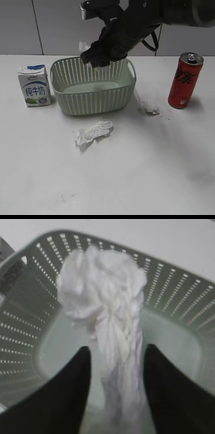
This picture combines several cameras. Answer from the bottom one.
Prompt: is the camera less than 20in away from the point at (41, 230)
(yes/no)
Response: Yes

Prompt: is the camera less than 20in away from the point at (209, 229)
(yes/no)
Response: Yes

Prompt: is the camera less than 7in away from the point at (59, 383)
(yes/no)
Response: Yes

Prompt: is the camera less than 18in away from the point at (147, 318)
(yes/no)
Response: Yes

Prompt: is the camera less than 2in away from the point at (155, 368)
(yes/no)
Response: No

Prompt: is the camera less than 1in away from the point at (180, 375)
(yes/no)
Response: No

